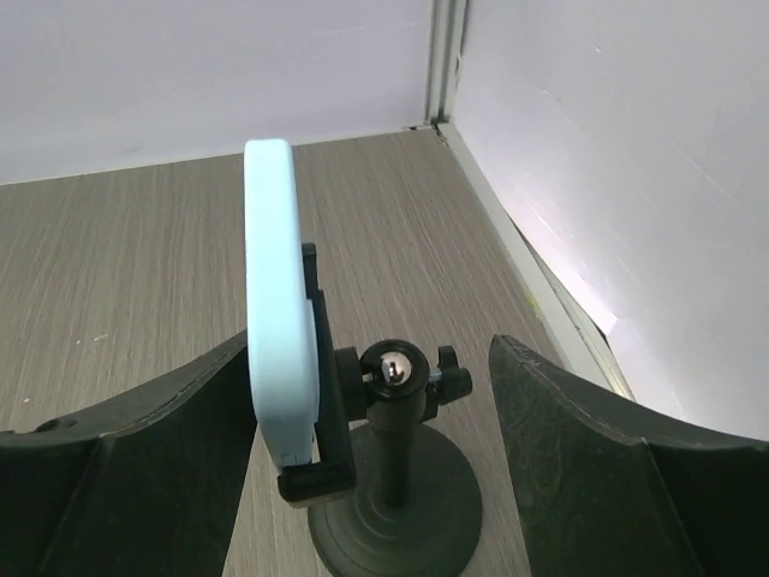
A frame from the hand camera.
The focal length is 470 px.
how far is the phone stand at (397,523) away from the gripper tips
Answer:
around 195 millimeters
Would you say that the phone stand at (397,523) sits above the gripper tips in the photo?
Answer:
no
